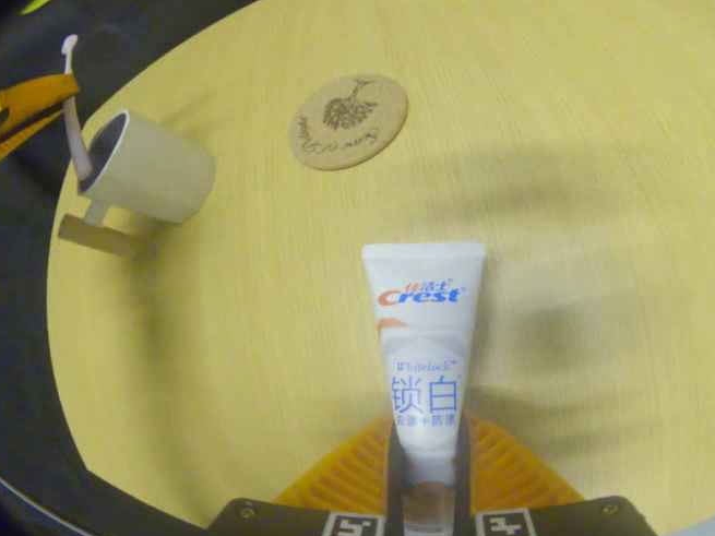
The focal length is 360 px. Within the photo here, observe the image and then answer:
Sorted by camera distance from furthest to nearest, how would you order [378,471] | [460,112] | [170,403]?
[170,403] → [460,112] → [378,471]

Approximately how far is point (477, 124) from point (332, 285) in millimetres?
122

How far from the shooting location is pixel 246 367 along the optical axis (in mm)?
197

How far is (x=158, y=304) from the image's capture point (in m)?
0.250

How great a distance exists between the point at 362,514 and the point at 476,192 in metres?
0.156

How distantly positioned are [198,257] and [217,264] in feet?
0.082

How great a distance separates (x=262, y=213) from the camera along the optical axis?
0.212 metres

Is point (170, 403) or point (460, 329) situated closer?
point (460, 329)

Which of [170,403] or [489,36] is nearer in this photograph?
[489,36]

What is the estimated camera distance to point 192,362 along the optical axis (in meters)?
0.222

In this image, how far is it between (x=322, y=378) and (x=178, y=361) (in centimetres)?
12.7

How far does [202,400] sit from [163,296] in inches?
3.69

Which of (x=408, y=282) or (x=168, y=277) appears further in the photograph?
(x=168, y=277)

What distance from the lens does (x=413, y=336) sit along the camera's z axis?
0.112 m

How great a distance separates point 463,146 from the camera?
0.171m

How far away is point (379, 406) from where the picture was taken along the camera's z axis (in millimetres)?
161

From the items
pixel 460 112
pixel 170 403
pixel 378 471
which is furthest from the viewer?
pixel 170 403

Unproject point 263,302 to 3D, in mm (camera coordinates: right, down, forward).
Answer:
(-53, 21, 197)

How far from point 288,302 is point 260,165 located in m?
0.107

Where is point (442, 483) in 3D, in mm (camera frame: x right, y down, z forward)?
(29, 91, 110)

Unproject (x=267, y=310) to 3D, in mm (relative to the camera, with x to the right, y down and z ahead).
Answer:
(-50, 25, 195)

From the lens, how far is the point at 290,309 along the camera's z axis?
190 mm

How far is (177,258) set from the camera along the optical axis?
24.6 cm
